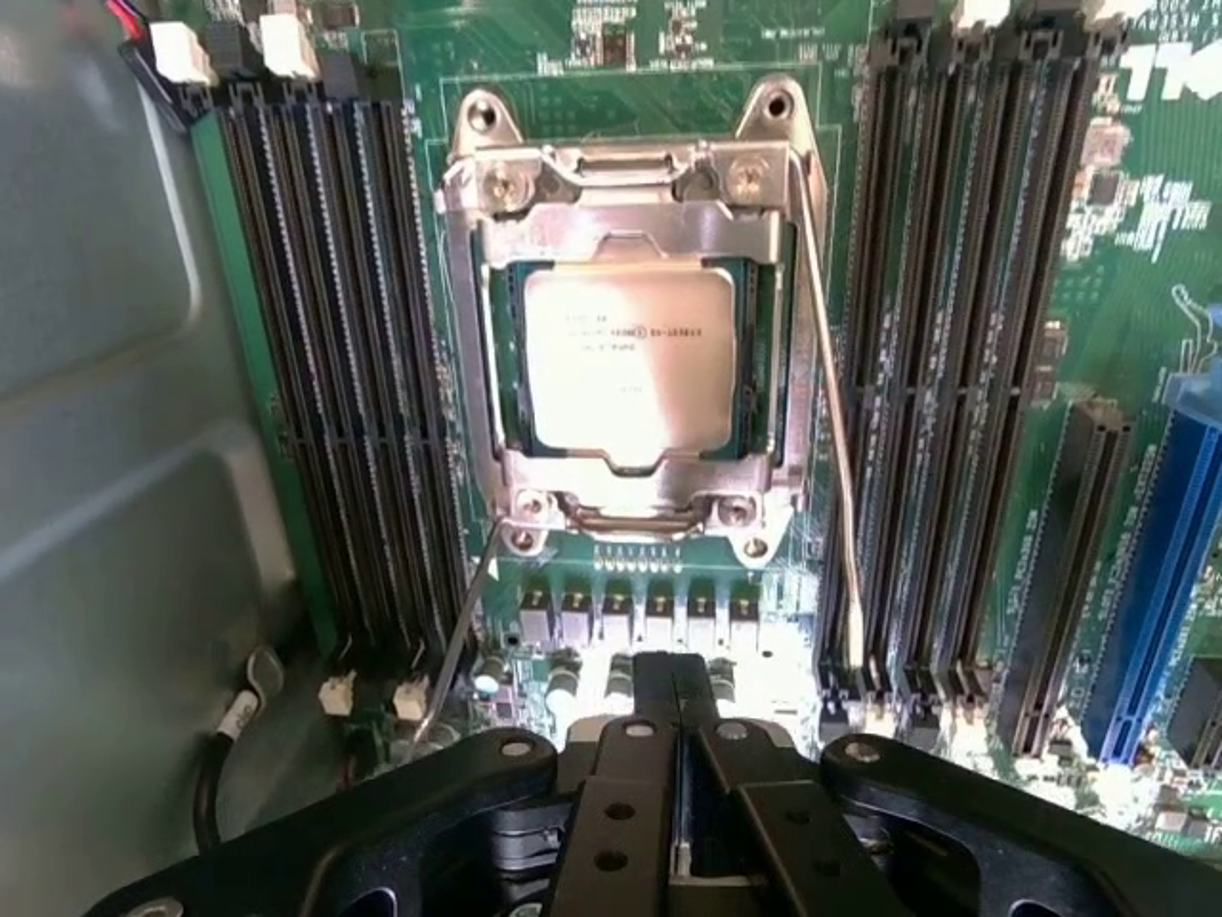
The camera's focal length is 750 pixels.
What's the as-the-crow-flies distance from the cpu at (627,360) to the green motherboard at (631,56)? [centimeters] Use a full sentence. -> The vector from the cpu at (627,360) to the green motherboard at (631,56) has a length of 5.7 centimeters.
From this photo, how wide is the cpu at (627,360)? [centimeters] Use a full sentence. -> The width of the cpu at (627,360) is 4.5 centimeters.
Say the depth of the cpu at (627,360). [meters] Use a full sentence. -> In camera coordinates, the cpu at (627,360) has a depth of 0.156 meters.
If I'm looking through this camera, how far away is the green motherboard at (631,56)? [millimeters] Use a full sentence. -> The green motherboard at (631,56) has a depth from the camera of 139 millimeters.
